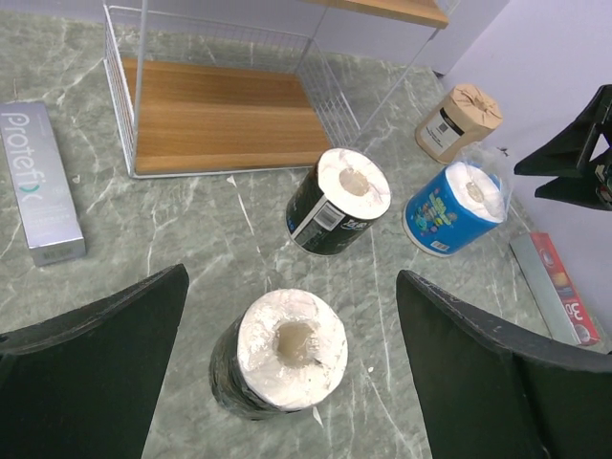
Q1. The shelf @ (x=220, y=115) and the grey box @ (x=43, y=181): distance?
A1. 24.4 centimeters

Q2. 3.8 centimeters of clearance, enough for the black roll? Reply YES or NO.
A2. NO

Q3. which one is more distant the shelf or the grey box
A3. The shelf

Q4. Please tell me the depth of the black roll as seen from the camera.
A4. 29.8 centimeters

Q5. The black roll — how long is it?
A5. 13.6 centimeters

